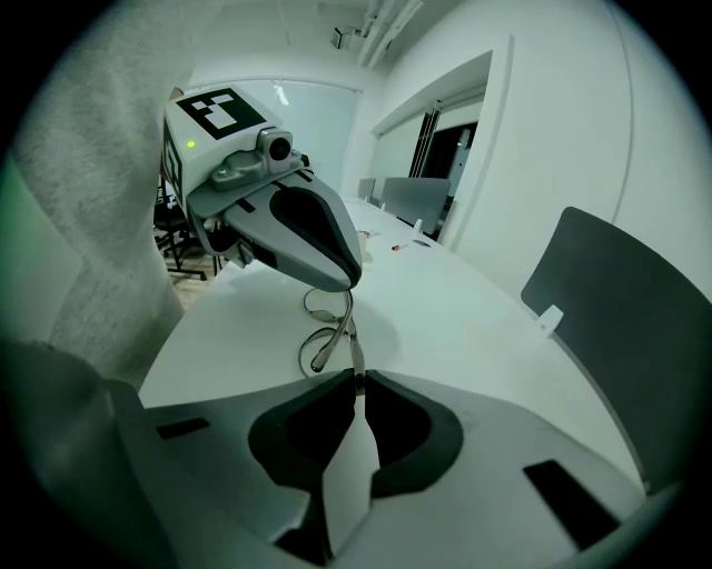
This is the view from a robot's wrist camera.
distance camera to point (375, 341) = 16.2 centimetres.
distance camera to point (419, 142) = 113.9 centimetres.
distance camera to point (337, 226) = 13.0 centimetres.
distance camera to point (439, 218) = 63.0 centimetres.
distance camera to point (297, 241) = 10.9 centimetres.
